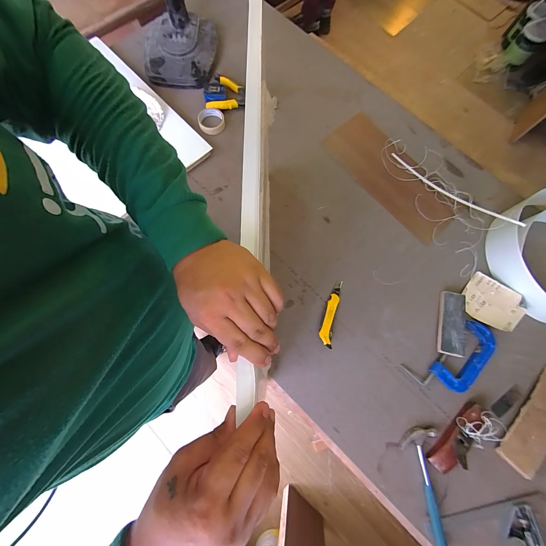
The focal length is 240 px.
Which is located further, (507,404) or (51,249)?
(507,404)

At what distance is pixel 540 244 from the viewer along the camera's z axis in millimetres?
775

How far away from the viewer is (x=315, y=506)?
1.077 m

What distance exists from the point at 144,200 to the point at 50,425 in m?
0.190

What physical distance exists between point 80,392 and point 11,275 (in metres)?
0.096

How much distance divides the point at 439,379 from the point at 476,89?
6.712ft

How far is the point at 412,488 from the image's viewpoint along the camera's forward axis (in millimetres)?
592

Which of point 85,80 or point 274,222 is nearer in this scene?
point 85,80

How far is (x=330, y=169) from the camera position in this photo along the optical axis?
32.05 inches

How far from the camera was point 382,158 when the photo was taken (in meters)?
0.820

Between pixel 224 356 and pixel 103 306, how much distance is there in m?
1.076

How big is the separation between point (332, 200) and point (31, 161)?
714 mm

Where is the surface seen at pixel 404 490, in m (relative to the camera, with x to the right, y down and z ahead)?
(0.320, 0.529, 0.591)

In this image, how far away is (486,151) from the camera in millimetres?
1335

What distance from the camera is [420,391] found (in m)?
0.651

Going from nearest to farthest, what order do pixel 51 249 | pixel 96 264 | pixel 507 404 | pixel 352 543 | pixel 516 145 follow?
1. pixel 51 249
2. pixel 96 264
3. pixel 507 404
4. pixel 352 543
5. pixel 516 145

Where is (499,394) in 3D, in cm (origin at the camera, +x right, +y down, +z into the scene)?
(60.5, 32.4, 64.7)

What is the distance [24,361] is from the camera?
152 mm

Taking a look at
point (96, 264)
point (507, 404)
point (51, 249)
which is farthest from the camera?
point (507, 404)

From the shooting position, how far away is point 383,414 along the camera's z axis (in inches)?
24.89

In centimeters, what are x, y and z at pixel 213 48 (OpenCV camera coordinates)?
(-21.6, -81.4, 88.0)

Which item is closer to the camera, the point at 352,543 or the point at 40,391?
the point at 40,391

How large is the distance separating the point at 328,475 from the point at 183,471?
1207mm
